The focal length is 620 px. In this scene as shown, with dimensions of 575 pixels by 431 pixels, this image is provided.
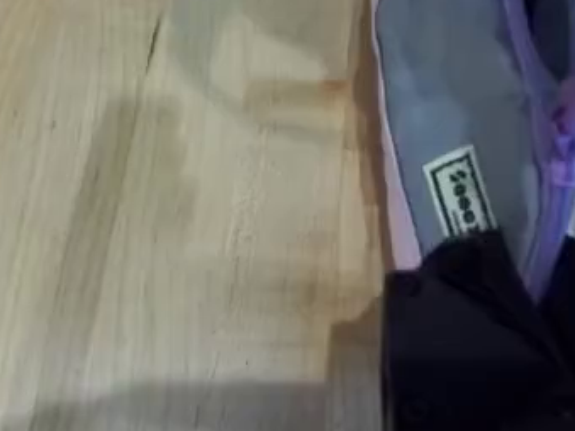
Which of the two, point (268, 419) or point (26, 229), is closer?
point (268, 419)

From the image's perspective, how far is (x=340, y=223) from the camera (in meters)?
0.265

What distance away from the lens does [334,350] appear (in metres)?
0.247

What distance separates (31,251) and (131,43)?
0.104 m

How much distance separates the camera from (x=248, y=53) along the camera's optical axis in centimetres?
29.5

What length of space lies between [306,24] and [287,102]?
0.045 metres

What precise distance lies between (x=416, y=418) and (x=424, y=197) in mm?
93

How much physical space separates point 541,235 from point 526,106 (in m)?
0.038

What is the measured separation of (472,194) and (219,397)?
0.408 feet

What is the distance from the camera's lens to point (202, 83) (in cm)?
28.9

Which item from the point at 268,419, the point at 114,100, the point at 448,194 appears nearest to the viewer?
the point at 448,194

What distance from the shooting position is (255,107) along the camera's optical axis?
0.934 feet

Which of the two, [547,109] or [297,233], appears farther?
[297,233]

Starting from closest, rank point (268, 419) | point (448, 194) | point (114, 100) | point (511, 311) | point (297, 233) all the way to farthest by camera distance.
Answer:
1. point (511, 311)
2. point (448, 194)
3. point (268, 419)
4. point (297, 233)
5. point (114, 100)

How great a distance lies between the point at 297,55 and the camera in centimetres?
29.4

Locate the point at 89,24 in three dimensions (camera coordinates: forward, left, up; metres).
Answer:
(0.299, 0.090, 0.088)

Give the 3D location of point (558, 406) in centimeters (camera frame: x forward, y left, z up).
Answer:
(12.0, -5.5, -3.9)

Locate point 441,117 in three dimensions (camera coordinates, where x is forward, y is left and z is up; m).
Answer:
(0.197, -0.051, 0.032)

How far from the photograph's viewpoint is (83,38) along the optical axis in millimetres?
297

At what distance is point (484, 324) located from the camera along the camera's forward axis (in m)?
0.142

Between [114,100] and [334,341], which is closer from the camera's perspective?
[334,341]

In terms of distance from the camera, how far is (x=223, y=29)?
29.9cm

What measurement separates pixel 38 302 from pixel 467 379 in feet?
0.600
